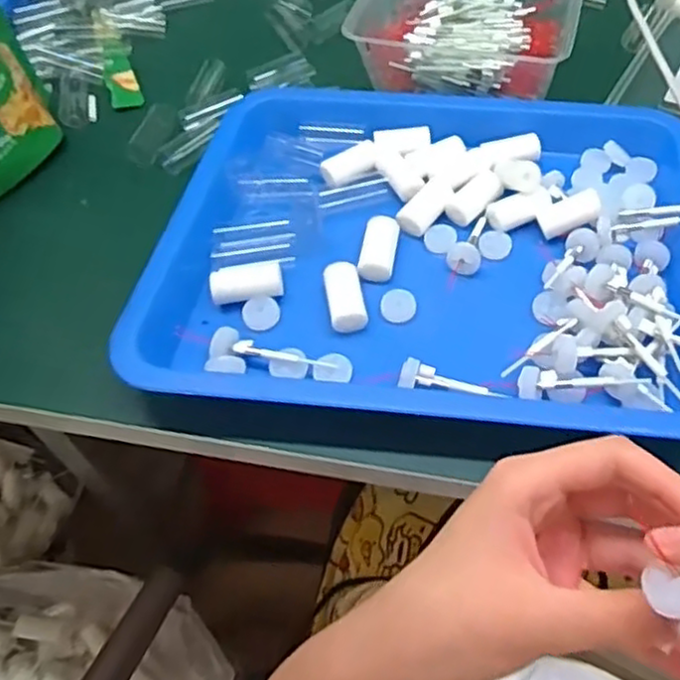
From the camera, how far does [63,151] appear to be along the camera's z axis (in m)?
0.55

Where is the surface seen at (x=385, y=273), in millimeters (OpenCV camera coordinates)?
(29, -42, 428)

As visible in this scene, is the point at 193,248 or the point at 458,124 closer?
the point at 193,248

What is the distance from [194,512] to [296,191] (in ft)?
2.42

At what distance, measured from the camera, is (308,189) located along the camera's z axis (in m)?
0.47

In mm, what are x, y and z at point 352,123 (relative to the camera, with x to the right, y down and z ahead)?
(11, -160, 505)

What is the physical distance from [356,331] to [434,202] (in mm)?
107

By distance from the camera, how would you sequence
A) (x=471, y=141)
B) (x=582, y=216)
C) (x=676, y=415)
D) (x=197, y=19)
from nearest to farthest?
(x=676, y=415), (x=582, y=216), (x=471, y=141), (x=197, y=19)

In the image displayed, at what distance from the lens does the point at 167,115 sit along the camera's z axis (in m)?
0.54

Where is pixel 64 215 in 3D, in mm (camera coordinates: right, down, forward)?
(-187, -88, 511)

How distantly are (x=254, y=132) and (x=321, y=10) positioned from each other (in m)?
0.21

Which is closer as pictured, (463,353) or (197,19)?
(463,353)

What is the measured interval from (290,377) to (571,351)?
6.01 inches

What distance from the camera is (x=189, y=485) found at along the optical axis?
1.09 metres

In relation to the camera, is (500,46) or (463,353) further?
(500,46)

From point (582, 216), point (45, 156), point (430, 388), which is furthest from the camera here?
point (45, 156)

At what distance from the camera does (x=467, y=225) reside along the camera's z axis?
1.461 feet

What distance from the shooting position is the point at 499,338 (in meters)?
0.40

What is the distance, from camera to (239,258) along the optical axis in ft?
1.47

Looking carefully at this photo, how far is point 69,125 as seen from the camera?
1.843ft

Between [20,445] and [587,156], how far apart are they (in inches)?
30.80

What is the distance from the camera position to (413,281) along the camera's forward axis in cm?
42.6

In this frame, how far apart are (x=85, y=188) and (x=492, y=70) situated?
30.6 centimetres
